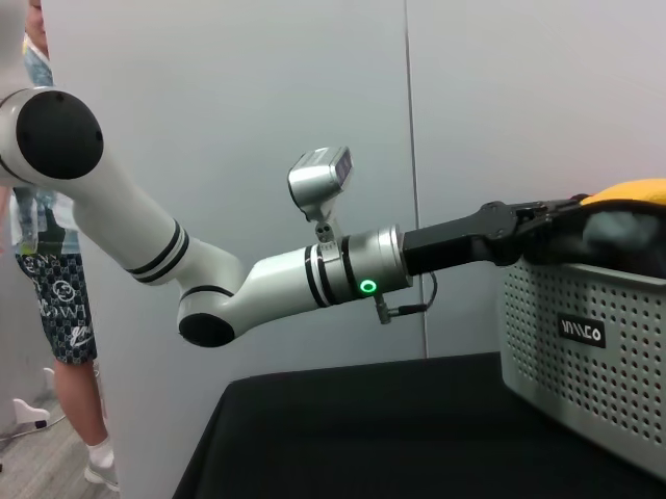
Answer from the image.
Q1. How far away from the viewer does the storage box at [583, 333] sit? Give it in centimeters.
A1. 52.4

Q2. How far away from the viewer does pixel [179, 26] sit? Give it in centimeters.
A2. 70.5

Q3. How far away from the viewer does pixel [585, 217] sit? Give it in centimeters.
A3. 49.8

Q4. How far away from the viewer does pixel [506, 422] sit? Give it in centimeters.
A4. 62.5

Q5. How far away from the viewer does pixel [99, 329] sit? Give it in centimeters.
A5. 74.6

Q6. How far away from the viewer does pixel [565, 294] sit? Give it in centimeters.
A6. 53.7

